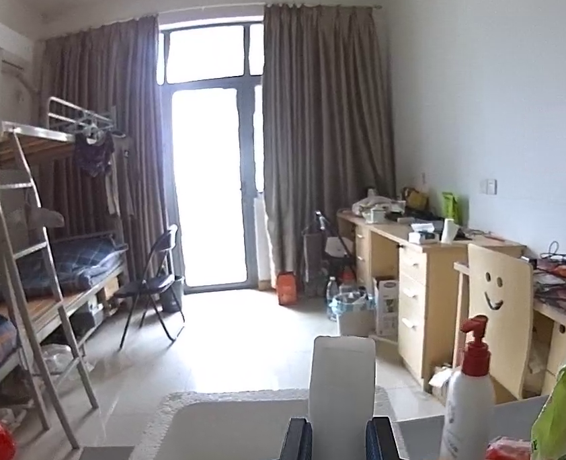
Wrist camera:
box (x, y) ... (173, 447)
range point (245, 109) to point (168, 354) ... 2.30 m.
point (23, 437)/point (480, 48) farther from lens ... Point (480, 48).
